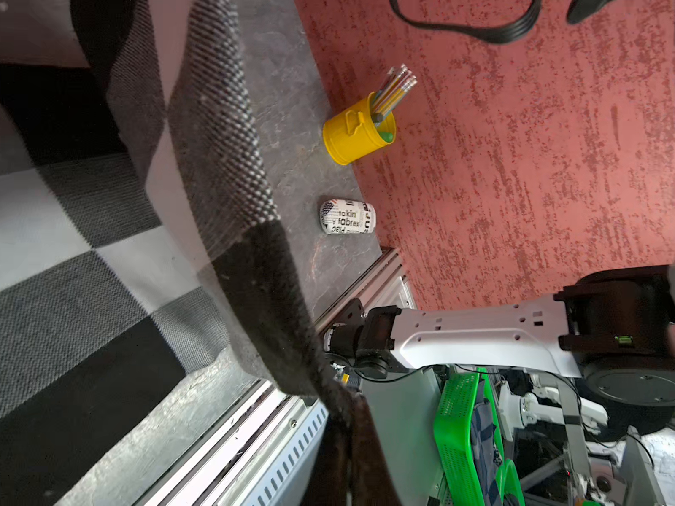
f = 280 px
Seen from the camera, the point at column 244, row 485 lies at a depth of 13.8 in.
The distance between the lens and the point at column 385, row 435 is 22.6 in.
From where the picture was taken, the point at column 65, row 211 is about 10.6 in away.
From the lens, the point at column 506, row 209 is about 21.7 in away.
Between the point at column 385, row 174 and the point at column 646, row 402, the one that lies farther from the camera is the point at column 385, row 174.
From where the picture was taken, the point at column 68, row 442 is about 9.9 in away.
